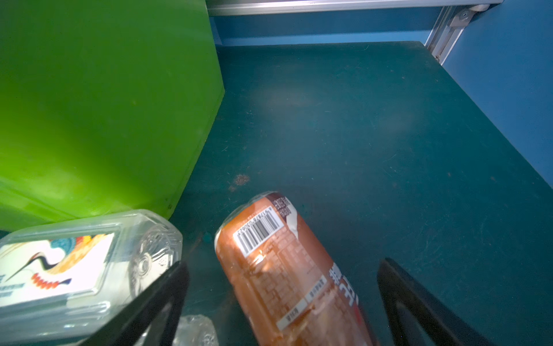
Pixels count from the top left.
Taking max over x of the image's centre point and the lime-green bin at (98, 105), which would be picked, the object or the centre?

The centre

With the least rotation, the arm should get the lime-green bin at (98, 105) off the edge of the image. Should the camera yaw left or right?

Right

